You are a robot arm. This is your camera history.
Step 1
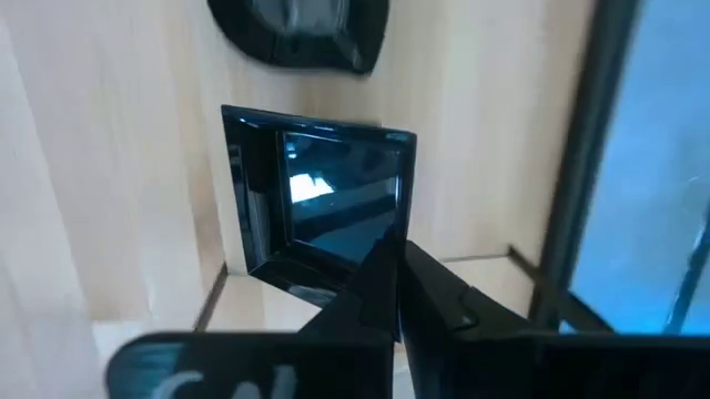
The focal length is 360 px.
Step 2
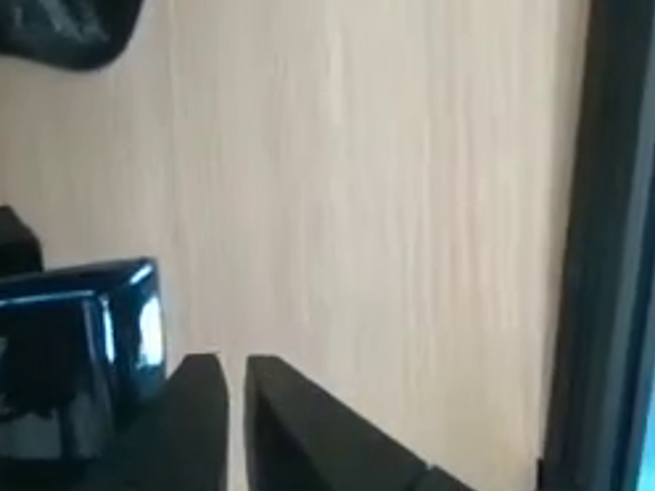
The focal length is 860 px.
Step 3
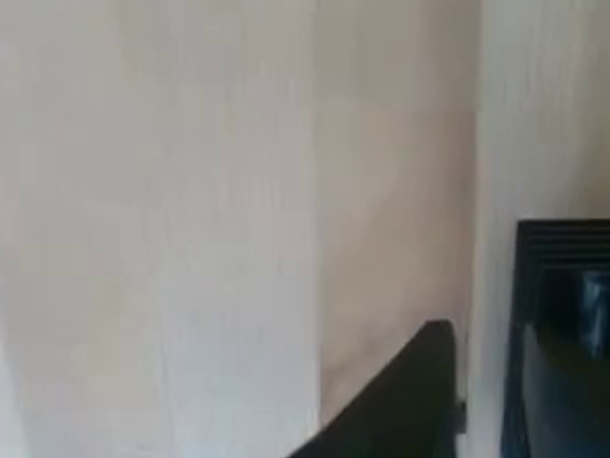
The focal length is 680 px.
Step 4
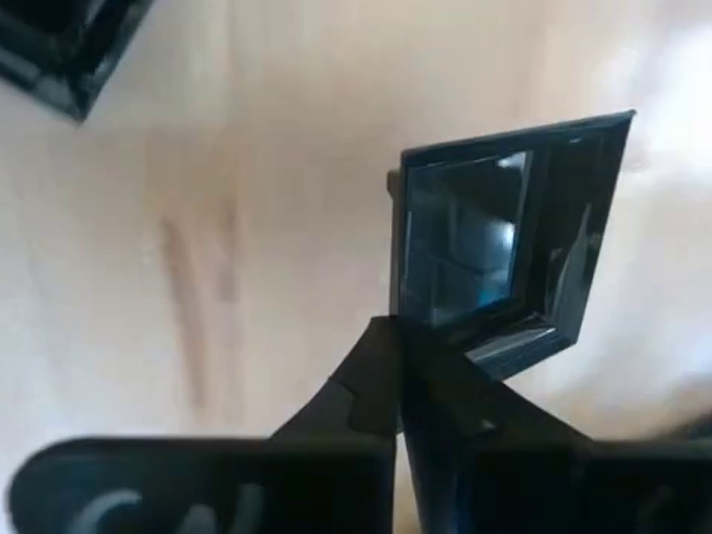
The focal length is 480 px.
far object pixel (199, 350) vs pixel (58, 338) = pixel (199, 350)
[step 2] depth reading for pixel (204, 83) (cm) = 21
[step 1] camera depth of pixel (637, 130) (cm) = 31
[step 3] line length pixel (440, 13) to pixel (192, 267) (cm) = 10
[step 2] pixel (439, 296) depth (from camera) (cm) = 27
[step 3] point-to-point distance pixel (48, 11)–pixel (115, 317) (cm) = 9
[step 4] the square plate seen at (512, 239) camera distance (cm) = 13
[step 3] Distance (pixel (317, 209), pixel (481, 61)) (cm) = 6
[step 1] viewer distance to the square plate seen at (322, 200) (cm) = 13
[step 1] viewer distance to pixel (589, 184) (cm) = 31
